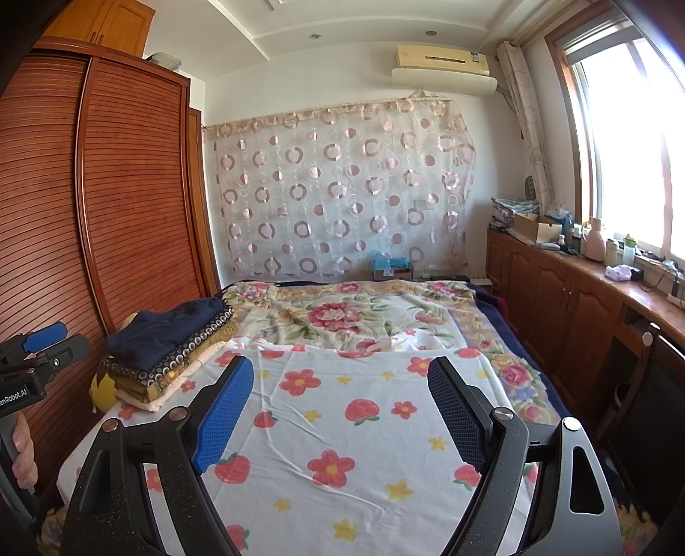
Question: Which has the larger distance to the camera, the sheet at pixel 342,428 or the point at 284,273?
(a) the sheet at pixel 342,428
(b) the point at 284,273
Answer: (b) the point at 284,273

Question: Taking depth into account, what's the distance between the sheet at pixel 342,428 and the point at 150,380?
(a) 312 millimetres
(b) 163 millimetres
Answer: (a) 312 millimetres

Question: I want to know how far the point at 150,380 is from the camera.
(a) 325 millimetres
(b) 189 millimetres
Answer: (a) 325 millimetres

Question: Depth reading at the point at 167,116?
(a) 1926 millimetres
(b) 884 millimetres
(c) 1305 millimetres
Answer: (b) 884 millimetres

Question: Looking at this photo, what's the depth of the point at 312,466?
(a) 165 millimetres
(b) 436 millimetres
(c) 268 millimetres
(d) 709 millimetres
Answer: (c) 268 millimetres

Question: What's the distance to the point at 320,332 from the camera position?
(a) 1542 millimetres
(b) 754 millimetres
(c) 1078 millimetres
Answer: (c) 1078 millimetres

